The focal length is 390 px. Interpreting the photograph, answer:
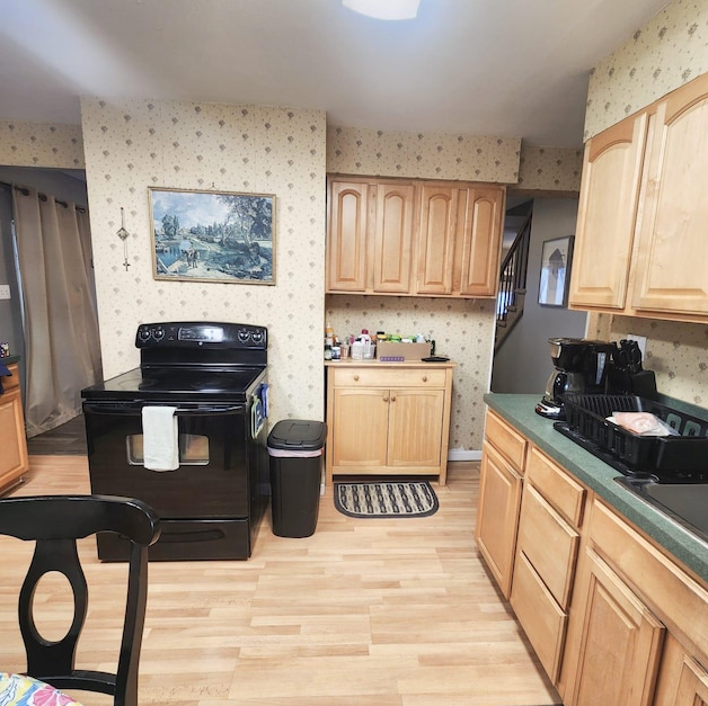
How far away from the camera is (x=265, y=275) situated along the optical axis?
2531 millimetres

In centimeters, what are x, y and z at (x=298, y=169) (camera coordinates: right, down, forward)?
(-36, -117, 245)

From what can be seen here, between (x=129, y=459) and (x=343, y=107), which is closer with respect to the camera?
(x=129, y=459)

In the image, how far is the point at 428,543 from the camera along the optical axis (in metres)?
2.20

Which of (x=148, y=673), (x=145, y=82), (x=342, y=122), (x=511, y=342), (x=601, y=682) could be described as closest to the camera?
(x=601, y=682)

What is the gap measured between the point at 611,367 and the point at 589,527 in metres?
0.76

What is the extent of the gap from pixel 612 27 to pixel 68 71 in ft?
8.52

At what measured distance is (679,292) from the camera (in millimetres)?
1263

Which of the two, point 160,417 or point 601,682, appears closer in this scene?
point 601,682

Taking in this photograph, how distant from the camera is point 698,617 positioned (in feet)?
2.57

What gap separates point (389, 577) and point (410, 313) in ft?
6.21

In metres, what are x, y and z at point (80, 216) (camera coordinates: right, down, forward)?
(-2.95, -1.47, 4.16)

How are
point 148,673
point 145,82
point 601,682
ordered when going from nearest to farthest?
point 601,682, point 148,673, point 145,82

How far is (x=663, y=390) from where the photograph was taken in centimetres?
164

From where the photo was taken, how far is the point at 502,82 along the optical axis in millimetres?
2022

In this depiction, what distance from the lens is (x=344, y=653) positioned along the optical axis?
151 cm

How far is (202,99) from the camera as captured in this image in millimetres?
2308

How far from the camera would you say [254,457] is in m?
2.11

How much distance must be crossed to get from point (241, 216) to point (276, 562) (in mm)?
2043

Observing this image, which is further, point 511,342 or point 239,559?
point 511,342

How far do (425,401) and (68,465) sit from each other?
9.16ft

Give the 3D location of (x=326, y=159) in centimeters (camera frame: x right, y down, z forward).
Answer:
(-19, -133, 265)

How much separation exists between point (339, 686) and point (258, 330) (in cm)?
183
